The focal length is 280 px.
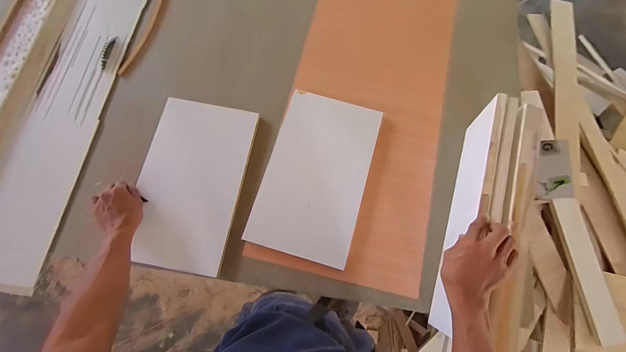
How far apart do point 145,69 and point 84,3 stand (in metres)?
0.26

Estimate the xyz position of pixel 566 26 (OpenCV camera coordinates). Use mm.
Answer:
(989, -582, 1082)

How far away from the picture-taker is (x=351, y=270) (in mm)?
630

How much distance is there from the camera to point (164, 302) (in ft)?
4.21

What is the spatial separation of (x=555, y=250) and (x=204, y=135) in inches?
44.09

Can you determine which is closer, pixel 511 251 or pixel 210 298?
pixel 511 251

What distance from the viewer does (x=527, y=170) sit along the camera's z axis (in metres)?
0.53

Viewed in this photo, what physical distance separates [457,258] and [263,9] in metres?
0.77

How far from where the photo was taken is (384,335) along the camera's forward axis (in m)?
1.27

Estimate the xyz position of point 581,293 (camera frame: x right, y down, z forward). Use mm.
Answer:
(821, 360, 849)

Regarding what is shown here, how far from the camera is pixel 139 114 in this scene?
698 millimetres

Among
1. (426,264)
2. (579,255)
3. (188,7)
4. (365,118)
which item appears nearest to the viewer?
(426,264)

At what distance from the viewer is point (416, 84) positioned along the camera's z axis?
663mm

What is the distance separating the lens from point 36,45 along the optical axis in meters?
0.72

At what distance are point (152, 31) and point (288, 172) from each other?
1.851ft

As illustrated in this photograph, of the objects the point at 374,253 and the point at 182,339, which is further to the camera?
the point at 182,339

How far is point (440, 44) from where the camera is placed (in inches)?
25.48

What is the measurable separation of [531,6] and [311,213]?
2.02 meters

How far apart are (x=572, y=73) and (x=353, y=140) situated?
95.8 cm

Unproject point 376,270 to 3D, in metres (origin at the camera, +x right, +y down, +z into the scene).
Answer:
(0.143, 0.215, 0.628)

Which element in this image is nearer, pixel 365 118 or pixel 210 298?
pixel 365 118

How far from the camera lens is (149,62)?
2.452 feet

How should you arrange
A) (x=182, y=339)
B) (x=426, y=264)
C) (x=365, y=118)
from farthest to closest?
(x=182, y=339) → (x=365, y=118) → (x=426, y=264)
